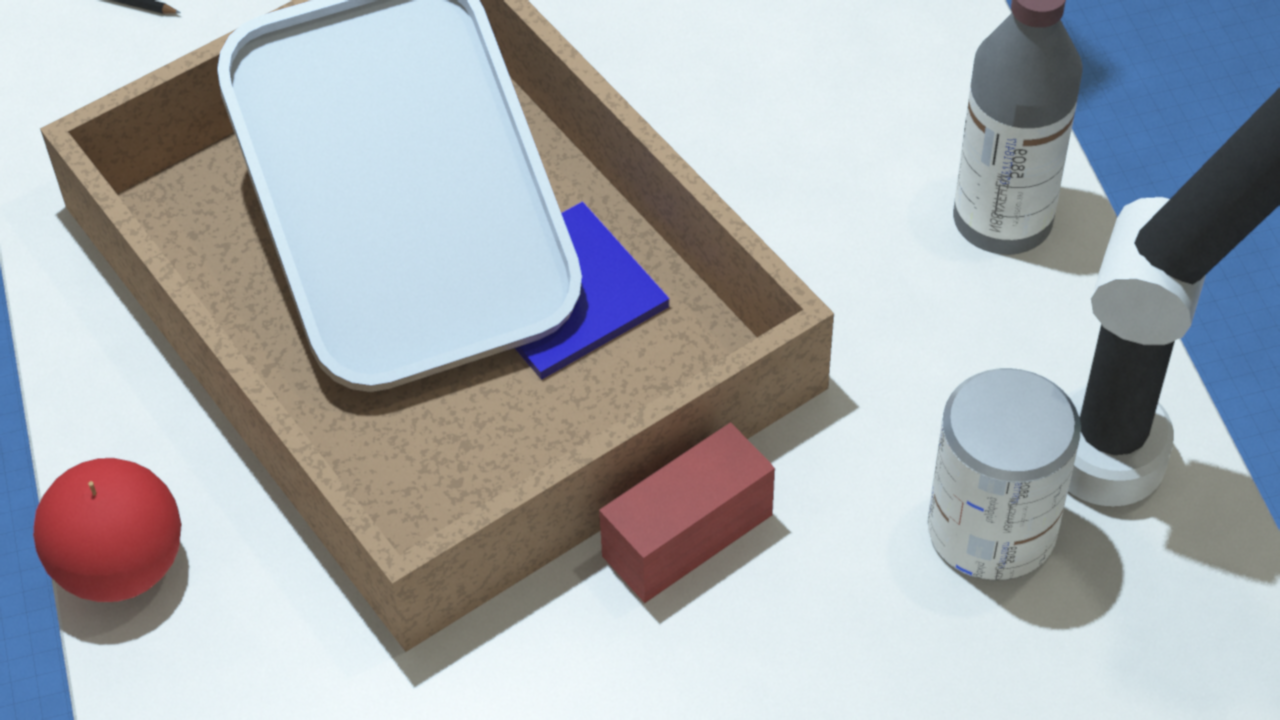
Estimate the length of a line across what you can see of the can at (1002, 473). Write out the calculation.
Actual span: about 7.2 cm
Edges: (936, 458), (1067, 489)
Span in pixels = sqrt((1067 - 936)^2 + (489 - 458)^2) = 135 px
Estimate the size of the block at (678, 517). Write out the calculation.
Actual span: about 10.6 cm
Edges: (610, 564), (765, 458)
Span in pixels = sqrt((765 - 610)^2 + (564 - 458)^2) = 188 px
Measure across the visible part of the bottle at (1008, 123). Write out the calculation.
Actual span: about 6.1 cm
Edges: (966, 118), (1070, 132)
Span in pixels = sqrt((1070 - 966)^2 + (132 - 118)^2) = 105 px
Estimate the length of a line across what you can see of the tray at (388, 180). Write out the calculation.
Actual span: about 16.7 cm
Edges: (267, 223), (529, 132)
Span in pixels = sqrt((529 - 267)^2 + (223 - 132)^2) = 277 px
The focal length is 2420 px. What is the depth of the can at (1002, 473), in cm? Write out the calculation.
Distance from the camera = focal length * actual span / span in pixels = 2420 * 7.2 / 135 = 129.1 cm
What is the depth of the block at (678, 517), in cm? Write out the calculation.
Distance from the camera = focal length * actual span / span in pixels = 2420 * 10.6 / 188 = 136.4 cm
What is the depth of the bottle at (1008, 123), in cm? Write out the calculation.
Distance from the camera = focal length * actual span / span in pixels = 2420 * 6.1 / 105 = 140.6 cm
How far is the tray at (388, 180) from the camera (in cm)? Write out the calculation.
Distance from the camera = focal length * actual span / span in pixels = 2420 * 16.7 / 277 = 145.9 cm
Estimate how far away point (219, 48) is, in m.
1.512
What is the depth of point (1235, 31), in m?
2.592
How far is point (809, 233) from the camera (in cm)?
151.3
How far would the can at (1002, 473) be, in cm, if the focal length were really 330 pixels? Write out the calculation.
Distance from the camera = focal length * actual span / span in pixels = 330 * 7.2 / 135 = 17.6 cm
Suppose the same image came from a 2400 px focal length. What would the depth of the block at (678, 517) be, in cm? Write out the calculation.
Distance from the camera = focal length * actual span / span in pixels = 2400 * 10.6 / 188 = 135.3 cm
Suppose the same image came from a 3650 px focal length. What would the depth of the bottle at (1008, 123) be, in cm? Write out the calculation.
Distance from the camera = focal length * actual span / span in pixels = 3650 * 6.1 / 105 = 212.0 cm
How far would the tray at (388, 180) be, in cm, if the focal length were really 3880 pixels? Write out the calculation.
Distance from the camera = focal length * actual span / span in pixels = 3880 * 16.7 / 277 = 233.9 cm
